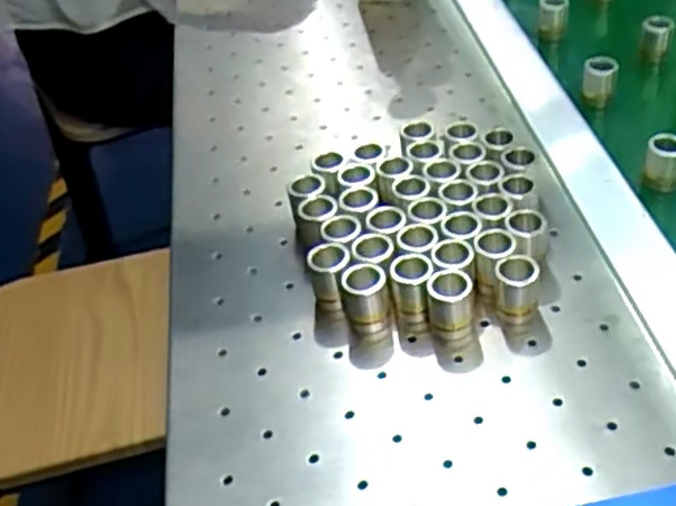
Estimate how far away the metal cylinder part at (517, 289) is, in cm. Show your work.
Endpoints: (517, 254), (517, 333)
Actual size ≈ 4.2 cm
Size in pixels = 333 - 254 = 79 px
Focal length ≈ 800 px
Distance from the camera = focal length * actual size / size in pixels = 800 * 4.2 / 79 = 42.5 cm
